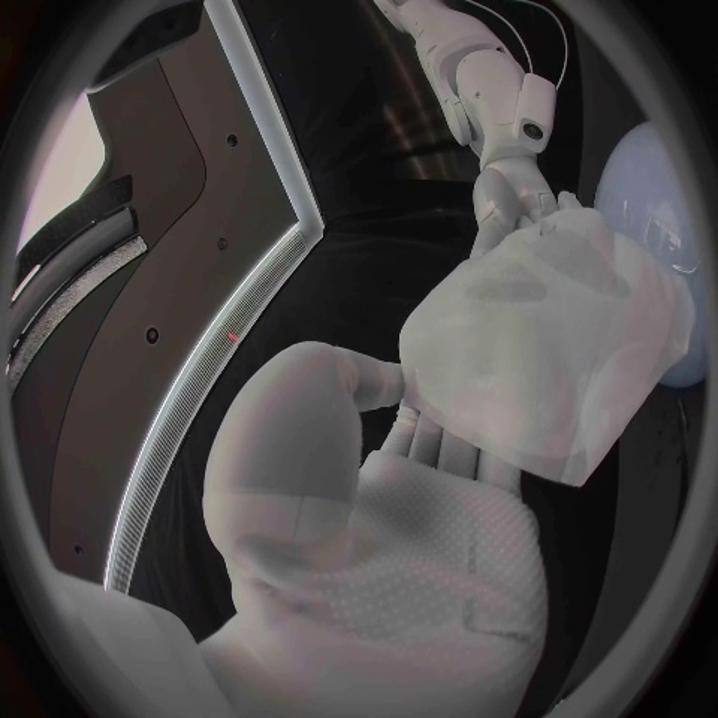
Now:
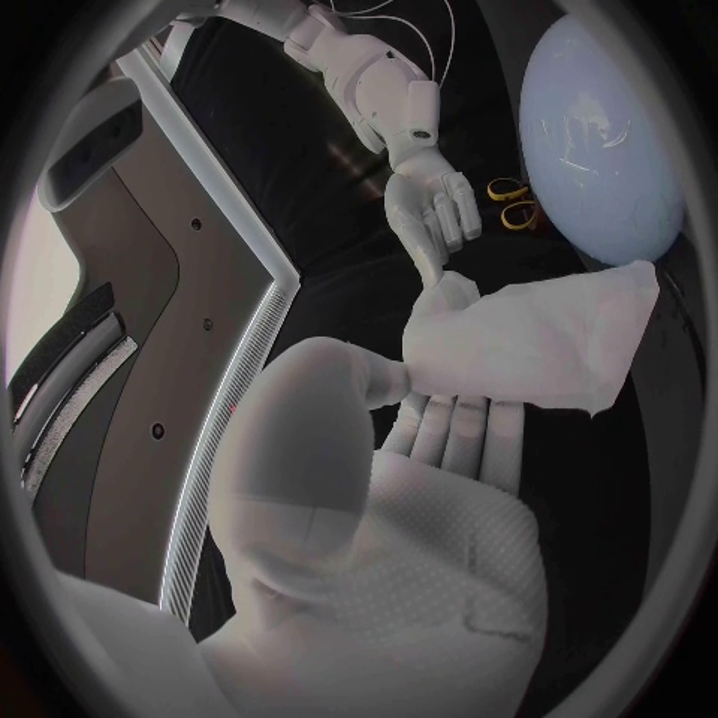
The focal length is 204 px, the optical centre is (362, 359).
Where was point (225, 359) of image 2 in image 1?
[232, 284]
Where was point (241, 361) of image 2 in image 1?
[248, 291]
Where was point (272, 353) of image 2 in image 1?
[281, 296]
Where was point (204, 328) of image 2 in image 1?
[218, 246]
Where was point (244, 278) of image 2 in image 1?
[268, 210]
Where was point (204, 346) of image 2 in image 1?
[214, 264]
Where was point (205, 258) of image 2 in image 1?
[234, 177]
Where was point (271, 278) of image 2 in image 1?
[295, 219]
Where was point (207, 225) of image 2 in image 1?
[242, 144]
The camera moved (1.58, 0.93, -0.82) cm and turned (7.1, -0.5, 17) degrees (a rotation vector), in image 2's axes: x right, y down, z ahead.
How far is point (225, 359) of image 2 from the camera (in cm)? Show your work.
Match in image 1: (232, 284)
Lens distortion: too large to triangulate
Depth by eye ≈ 111.5 cm
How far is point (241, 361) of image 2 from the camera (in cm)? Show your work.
Match in image 1: (248, 291)
Lens distortion: too large to triangulate
Depth by eye ≈ 119.5 cm
